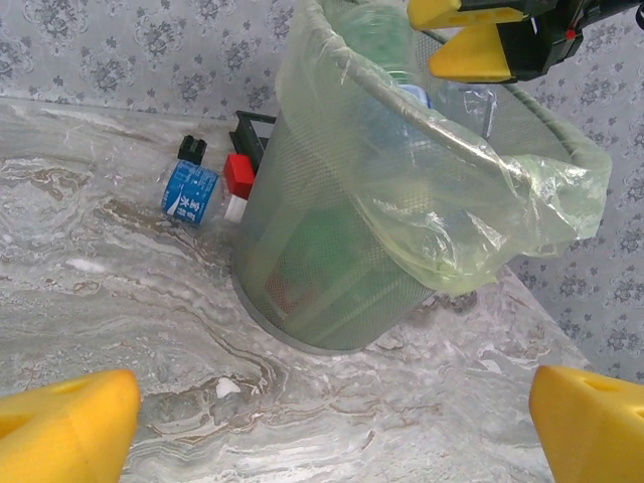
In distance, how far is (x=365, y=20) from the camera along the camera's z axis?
1.229 feet

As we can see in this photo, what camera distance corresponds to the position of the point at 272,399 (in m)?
0.370

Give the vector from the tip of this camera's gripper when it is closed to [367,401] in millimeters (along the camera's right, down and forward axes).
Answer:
(42, 133, 321)

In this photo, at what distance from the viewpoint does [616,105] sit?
0.650m

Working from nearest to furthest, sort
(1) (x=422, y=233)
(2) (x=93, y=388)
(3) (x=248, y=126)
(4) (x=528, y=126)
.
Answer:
(2) (x=93, y=388) → (1) (x=422, y=233) → (4) (x=528, y=126) → (3) (x=248, y=126)

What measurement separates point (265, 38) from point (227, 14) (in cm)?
7.0

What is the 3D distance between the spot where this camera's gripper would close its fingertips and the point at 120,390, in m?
0.047

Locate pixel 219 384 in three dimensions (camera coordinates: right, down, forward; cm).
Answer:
(-9.8, 13.0, 35.8)

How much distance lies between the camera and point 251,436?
0.341 meters

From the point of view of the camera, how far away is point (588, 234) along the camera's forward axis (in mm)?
250

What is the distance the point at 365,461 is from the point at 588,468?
1.112ft

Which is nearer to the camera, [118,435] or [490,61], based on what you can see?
[118,435]

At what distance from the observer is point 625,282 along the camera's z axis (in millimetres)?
664

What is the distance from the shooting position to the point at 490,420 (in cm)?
46.9

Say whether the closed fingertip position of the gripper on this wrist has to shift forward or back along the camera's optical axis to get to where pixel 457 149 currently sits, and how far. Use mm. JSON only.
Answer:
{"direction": "forward", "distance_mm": 126}

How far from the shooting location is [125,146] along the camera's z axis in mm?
505

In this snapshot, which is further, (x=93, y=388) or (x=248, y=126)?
(x=248, y=126)

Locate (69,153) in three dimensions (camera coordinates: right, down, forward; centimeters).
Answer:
(-30.2, -10.4, 46.0)

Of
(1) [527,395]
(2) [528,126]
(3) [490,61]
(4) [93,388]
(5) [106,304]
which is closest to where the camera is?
(4) [93,388]

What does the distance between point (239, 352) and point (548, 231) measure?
0.291 meters

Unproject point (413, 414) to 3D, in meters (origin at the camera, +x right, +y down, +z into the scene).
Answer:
(0.094, 0.187, 0.428)

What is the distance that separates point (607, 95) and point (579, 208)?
1.871 feet

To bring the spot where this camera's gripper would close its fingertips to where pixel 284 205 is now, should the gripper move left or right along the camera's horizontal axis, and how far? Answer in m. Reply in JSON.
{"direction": "left", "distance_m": 0.037}

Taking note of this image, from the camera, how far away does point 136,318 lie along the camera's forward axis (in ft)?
1.198

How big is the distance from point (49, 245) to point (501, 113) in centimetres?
47.2

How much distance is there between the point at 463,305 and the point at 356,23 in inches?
16.45

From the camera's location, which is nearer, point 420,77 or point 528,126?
point 528,126
